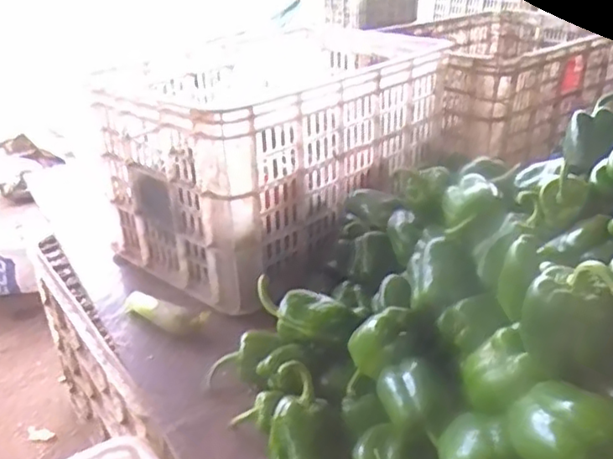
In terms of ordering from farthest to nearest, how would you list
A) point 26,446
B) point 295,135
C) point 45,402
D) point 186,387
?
1. point 45,402
2. point 26,446
3. point 295,135
4. point 186,387

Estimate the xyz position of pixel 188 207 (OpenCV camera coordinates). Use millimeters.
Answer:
(-164, -31, 887)

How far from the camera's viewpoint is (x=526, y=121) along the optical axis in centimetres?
123.0

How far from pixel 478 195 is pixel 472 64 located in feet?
1.713

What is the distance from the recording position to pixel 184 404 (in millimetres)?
753

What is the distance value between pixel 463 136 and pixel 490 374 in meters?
0.745

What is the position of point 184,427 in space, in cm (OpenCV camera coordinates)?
(-13.9, 22.4, 72.2)

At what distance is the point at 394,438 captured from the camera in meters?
0.600

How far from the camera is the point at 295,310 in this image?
71.0 cm

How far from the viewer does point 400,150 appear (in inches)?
42.51

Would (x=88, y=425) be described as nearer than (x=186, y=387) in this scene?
No

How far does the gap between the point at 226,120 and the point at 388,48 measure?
0.566 meters

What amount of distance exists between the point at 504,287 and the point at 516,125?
0.713 metres

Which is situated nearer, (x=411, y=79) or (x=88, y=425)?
(x=411, y=79)

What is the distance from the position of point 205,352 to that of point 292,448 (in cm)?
23.4

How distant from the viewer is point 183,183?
87.8 cm

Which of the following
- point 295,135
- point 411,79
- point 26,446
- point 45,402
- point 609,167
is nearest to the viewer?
point 609,167

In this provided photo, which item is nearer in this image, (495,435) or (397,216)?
(495,435)

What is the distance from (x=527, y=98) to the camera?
1.198 metres

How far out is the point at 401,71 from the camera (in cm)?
100.5

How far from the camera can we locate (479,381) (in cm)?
56.7

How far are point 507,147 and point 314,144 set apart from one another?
47.6 centimetres

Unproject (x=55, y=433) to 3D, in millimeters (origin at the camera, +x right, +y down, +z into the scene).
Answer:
(-497, 405, 1265)
